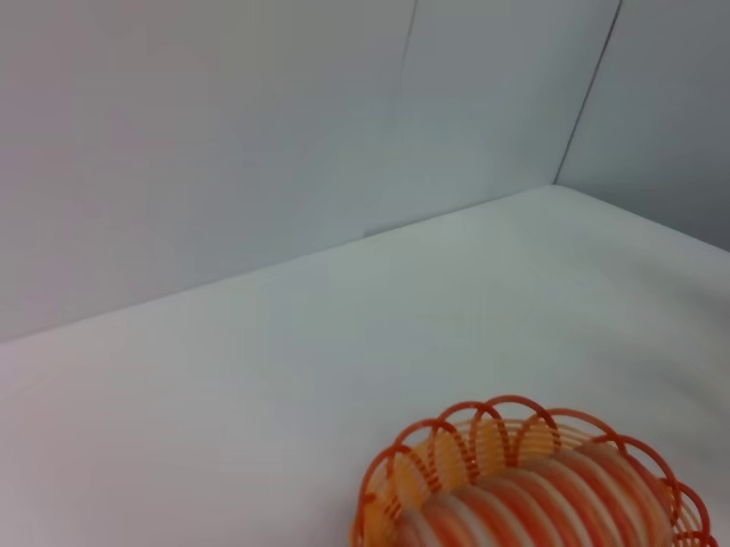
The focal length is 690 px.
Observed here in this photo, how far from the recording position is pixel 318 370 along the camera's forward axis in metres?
0.43

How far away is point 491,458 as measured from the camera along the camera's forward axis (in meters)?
0.35

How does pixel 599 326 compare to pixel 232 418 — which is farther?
pixel 599 326

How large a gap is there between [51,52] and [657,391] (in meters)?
0.43

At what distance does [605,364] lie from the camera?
0.51 m

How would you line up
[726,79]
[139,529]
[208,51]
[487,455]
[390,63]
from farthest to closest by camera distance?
[726,79] > [390,63] > [208,51] > [487,455] > [139,529]

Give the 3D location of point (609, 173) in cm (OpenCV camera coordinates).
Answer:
(31.1, -12.7, 86.3)

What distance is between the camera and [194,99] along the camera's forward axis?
1.364 ft

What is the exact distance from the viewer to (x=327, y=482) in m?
0.34

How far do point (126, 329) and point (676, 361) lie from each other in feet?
1.30

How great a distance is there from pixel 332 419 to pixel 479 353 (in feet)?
0.46

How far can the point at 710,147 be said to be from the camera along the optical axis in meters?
0.79

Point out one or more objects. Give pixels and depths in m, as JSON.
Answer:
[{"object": "table", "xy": [502, 296], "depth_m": 0.569}]

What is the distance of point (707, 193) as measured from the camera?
809 millimetres

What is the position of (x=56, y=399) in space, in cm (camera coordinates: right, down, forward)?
(-15.4, 6.3, 36.1)

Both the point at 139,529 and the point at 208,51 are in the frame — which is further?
the point at 208,51

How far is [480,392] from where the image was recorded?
0.44 metres

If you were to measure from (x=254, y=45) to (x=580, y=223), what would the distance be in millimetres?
469
